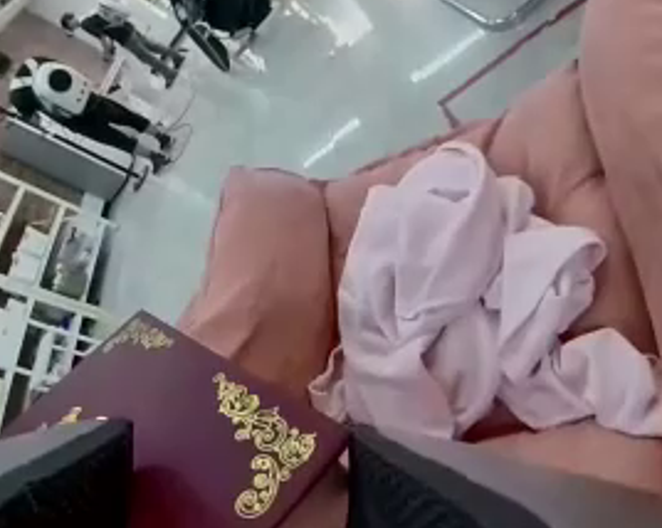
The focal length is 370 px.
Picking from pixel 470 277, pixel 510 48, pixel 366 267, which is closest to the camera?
pixel 470 277

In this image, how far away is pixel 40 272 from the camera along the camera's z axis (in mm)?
2628

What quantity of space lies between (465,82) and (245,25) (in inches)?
84.83

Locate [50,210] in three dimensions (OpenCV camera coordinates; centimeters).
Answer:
(-279.0, -52.6, 303.1)

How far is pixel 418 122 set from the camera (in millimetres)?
1249

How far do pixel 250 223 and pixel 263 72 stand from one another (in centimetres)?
223.1

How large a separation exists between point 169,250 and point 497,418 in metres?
2.38

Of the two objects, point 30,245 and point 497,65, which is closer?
point 497,65

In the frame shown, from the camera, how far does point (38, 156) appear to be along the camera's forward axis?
3352 mm

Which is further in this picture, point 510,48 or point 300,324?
point 510,48

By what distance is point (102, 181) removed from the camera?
387.5cm

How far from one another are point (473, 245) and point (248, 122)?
211.6cm

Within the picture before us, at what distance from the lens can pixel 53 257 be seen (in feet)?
9.25

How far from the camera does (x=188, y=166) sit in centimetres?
268.7

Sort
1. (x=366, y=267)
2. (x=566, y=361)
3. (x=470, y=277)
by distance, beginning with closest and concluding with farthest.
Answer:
(x=566, y=361) < (x=470, y=277) < (x=366, y=267)

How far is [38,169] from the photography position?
3.48 metres

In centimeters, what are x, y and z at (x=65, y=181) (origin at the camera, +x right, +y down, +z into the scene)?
(-321.0, -101.7, 372.7)

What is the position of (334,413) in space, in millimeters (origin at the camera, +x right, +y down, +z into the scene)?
(9, 182, 446)

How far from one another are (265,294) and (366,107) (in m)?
1.24

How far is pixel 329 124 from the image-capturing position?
1.61 meters

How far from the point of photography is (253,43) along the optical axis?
270.0 cm

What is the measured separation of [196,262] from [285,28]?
5.799ft

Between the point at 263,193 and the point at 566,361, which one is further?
the point at 263,193
